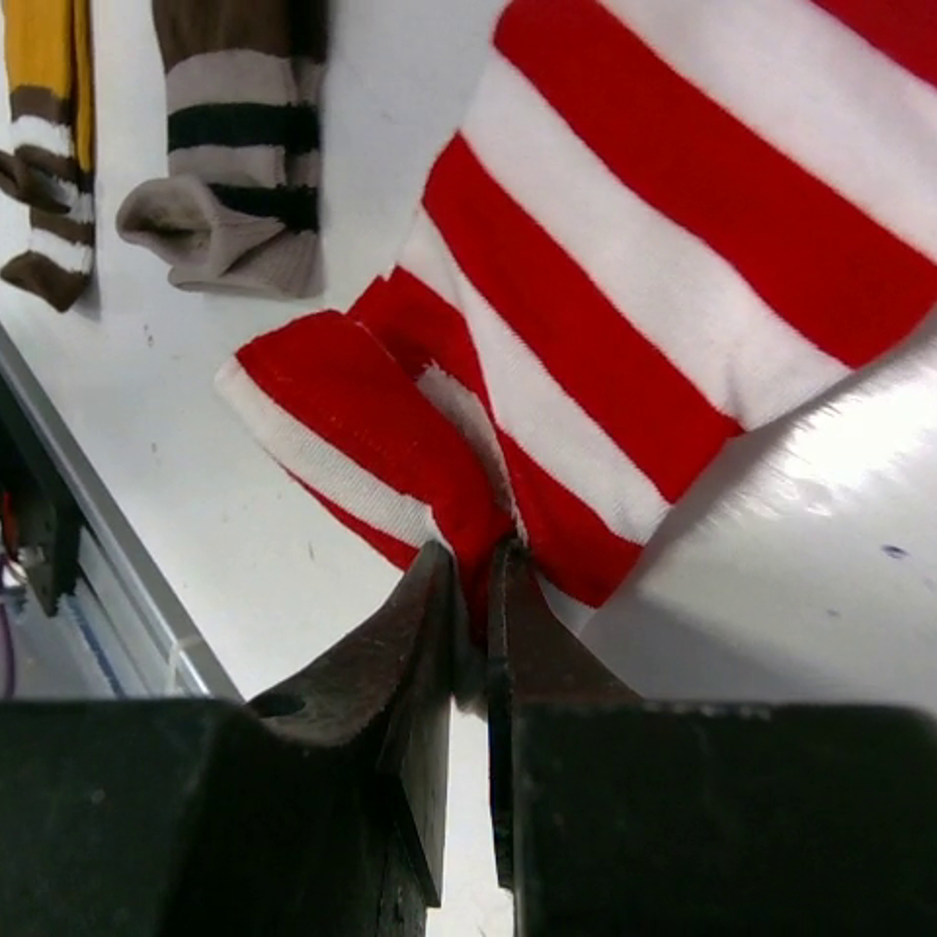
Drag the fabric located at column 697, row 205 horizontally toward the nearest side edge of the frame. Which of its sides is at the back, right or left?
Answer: left
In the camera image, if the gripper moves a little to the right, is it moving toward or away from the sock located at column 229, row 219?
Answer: away from
